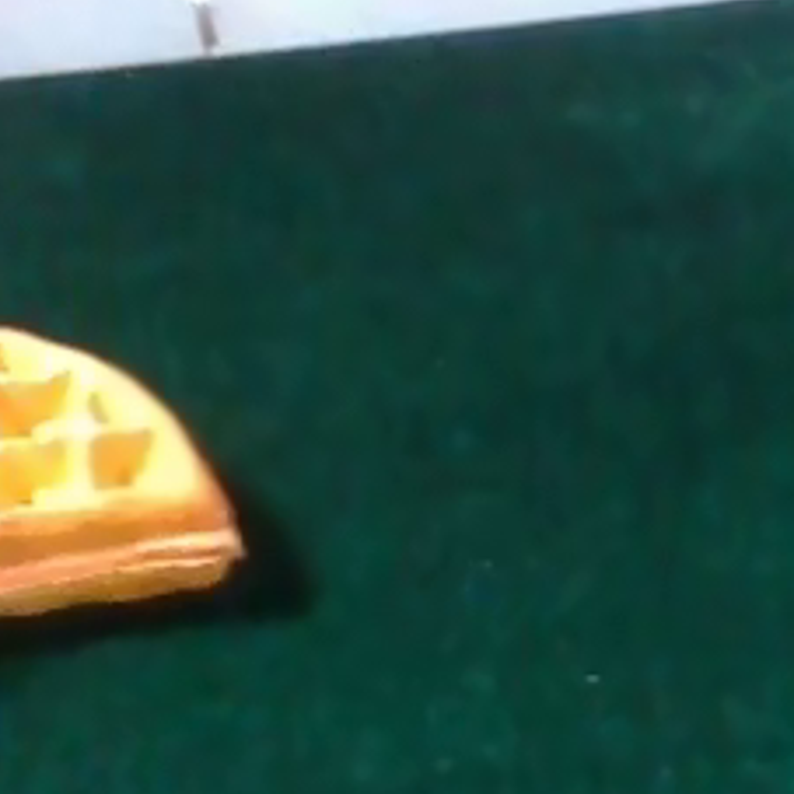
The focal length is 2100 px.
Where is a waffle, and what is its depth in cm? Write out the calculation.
Position in the image: (40, 487)
Opposite edges: (50, 612), (53, 346)
Apparent size = sqrt((53 - 50)**2 + (612 - 346)**2) = 266 px
Actual size ~ 6.5 cm
Depth = focal length * actual size / apparent size = 2100 * 6.5 / 266 = 51.3 cm
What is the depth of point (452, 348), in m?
0.565
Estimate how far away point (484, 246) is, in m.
0.592
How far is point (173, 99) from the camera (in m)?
0.640
